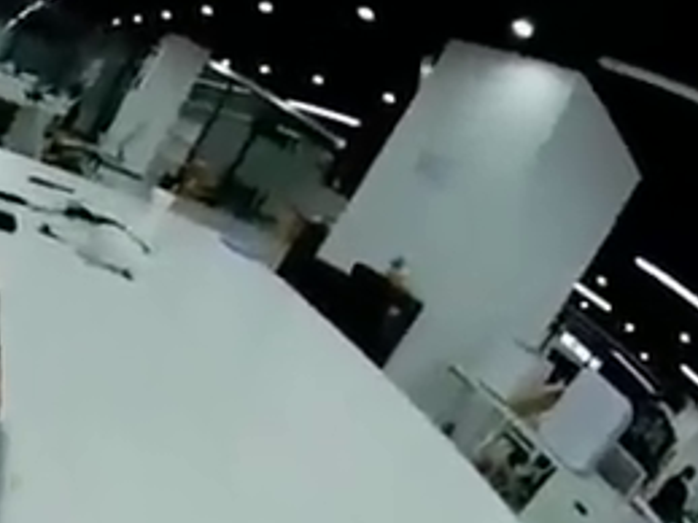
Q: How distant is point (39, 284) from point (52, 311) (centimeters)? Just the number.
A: 7.5
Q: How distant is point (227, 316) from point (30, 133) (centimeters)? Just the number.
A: 406.2
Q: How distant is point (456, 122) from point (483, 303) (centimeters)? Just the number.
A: 96.8
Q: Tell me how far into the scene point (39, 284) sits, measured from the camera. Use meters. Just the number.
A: 0.639
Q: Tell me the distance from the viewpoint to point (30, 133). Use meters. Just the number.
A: 4.121
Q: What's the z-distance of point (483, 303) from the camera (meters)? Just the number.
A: 2.675
